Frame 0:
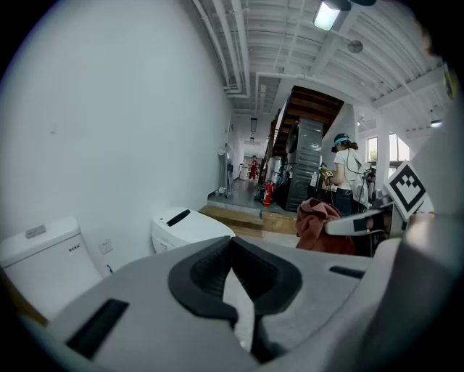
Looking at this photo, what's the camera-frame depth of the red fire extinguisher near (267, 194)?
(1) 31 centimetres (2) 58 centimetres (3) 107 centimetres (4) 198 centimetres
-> (4) 198 centimetres
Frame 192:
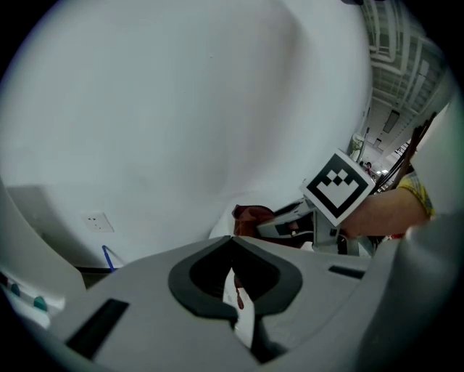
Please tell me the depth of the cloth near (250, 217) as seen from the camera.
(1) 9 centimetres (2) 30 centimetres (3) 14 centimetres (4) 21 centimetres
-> (4) 21 centimetres
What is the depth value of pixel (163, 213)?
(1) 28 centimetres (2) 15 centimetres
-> (1) 28 centimetres
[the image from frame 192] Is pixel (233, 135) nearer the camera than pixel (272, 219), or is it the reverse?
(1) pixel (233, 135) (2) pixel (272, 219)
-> (2) pixel (272, 219)
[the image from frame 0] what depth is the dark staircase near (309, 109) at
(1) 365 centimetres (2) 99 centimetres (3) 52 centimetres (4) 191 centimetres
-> (4) 191 centimetres
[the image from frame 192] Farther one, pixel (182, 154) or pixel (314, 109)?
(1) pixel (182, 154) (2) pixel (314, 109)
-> (2) pixel (314, 109)
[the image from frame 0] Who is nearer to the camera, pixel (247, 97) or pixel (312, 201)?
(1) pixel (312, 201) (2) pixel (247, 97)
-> (1) pixel (312, 201)
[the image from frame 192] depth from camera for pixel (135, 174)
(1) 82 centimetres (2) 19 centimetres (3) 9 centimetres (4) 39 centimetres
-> (2) 19 centimetres
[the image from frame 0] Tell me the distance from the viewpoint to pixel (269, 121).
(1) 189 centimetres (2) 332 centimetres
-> (2) 332 centimetres
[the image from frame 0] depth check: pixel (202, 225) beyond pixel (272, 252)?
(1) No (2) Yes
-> (2) Yes
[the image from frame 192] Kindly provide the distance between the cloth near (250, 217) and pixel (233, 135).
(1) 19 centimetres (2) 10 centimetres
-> (1) 19 centimetres
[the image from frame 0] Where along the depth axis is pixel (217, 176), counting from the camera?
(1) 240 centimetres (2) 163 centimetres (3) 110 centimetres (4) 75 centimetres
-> (1) 240 centimetres
